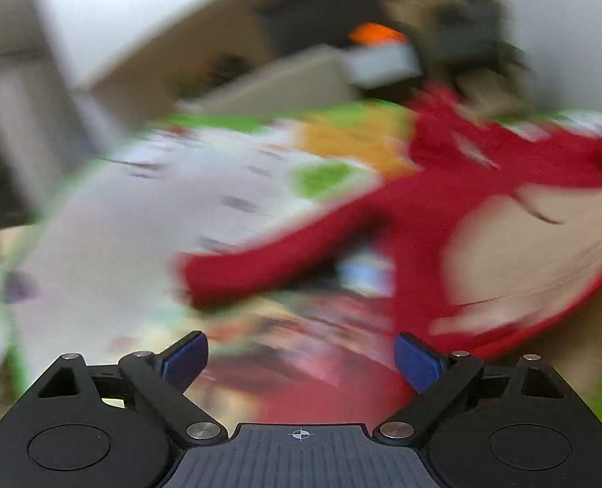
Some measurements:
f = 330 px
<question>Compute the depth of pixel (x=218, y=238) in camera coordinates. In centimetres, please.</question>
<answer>45.6 centimetres</answer>
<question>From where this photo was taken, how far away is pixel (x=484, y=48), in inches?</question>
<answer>37.8 inches</answer>
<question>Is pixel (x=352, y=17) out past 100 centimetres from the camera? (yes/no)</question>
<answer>Yes</answer>
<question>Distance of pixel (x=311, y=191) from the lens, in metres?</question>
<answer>0.542 metres</answer>
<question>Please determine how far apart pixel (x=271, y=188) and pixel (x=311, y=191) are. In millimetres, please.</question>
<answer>71 millimetres</answer>
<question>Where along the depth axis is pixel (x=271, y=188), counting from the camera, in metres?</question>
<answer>0.558 metres</answer>
